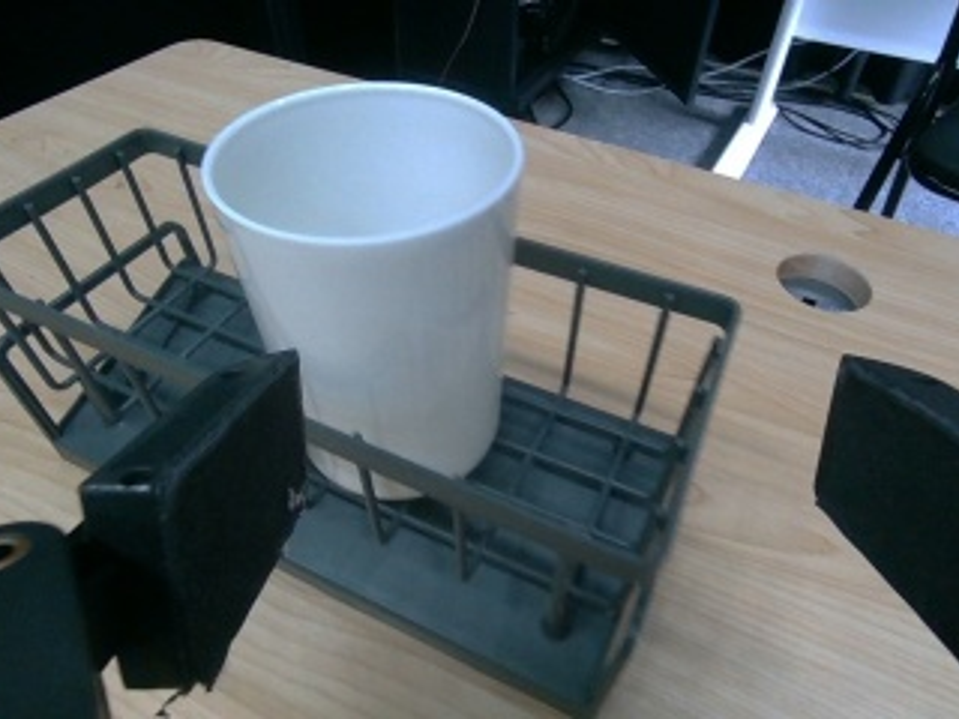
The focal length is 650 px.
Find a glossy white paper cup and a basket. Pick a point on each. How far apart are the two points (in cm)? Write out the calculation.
Glossy white paper cup: pixel (364, 172), depth ≈ 18.8 cm
Basket: pixel (504, 564), depth ≈ 20.8 cm
Difference in the image plane ≈ 12.6 cm
Depth difference = 20.8 - 18.8 = 2.0 cm
Distance = √(difference in the image plane² + depth difference²) = √(12.6² + 2.0²) = 12.8 cm
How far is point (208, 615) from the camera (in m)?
0.07
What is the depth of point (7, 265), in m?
0.35
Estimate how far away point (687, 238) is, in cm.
38.2
